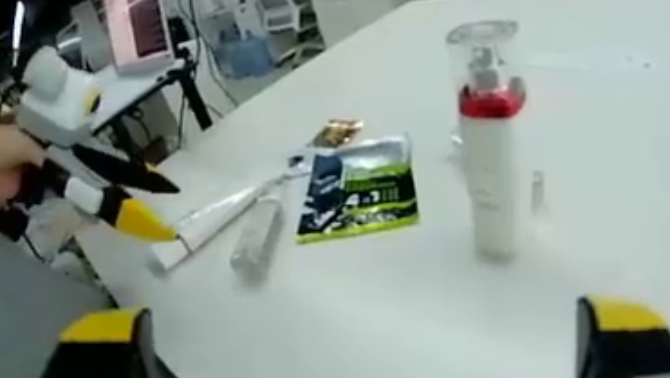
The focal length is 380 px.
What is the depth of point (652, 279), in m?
0.19
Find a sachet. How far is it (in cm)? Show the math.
Position in the image: (358, 192)
Endpoints: (306, 196), (413, 180)
Span in the image = √((413 − 306)² + (196 − 180)²) = 108 px
Actual span ≈ 11.3 cm
Depth = focal length × actual span ÷ span in the image = 380 × 11.3 ÷ 108 = 39.8 cm
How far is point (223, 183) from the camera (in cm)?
47.8
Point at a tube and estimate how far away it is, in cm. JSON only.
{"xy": [214, 219], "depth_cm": 37.6}
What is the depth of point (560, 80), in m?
0.47
